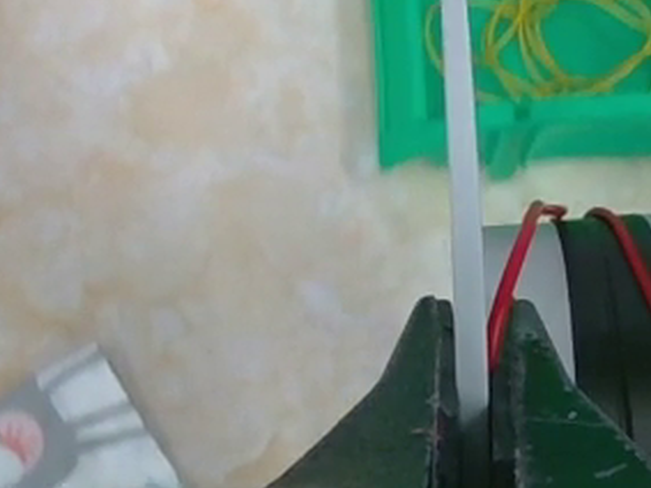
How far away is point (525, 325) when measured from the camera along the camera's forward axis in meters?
0.128

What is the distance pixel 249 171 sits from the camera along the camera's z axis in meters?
0.468

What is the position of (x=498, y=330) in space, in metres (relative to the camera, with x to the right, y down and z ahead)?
(0.023, 0.011, 0.129)

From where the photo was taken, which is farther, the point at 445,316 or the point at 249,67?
the point at 249,67

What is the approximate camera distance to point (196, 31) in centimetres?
49.1

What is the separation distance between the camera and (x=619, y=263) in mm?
165

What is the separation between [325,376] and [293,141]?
0.364ft

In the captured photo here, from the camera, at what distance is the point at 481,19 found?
1.571 feet

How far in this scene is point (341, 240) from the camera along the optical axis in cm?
45.7

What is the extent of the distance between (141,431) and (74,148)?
0.442 feet

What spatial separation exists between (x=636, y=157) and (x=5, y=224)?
0.290 metres

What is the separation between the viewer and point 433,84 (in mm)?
438

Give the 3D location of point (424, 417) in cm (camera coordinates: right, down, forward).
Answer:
(1.0, 1.7, 9.7)

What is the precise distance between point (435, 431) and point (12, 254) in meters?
0.396

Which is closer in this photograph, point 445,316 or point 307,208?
point 445,316

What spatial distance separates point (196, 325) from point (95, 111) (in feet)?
0.373

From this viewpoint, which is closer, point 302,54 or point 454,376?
point 454,376

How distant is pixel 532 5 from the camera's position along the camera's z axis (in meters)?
0.471

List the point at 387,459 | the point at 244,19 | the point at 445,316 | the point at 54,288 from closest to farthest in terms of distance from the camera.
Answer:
1. the point at 387,459
2. the point at 445,316
3. the point at 54,288
4. the point at 244,19

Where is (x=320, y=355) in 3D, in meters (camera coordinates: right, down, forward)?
(0.000, 0.048, 0.443)

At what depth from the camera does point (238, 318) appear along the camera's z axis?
17.67 inches

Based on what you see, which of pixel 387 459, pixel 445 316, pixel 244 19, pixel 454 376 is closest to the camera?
pixel 387 459

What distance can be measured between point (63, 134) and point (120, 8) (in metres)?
0.069
